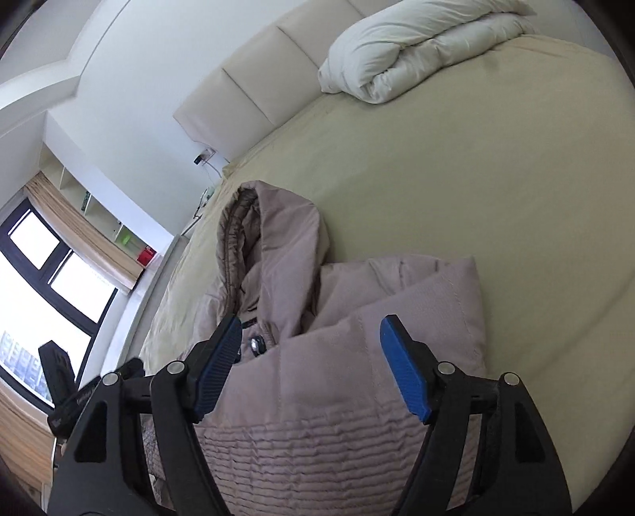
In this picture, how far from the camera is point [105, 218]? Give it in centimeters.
About 194.5 cm.
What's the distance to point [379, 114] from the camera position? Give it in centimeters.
Roughly 50.7 cm.
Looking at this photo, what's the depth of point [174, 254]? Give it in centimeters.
Its depth is about 173.5 cm.
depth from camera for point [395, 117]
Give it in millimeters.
The depth is 434 mm.
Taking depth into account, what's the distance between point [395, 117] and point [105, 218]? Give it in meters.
My estimate is 2.827 m.
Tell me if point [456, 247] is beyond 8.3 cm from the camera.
Yes.
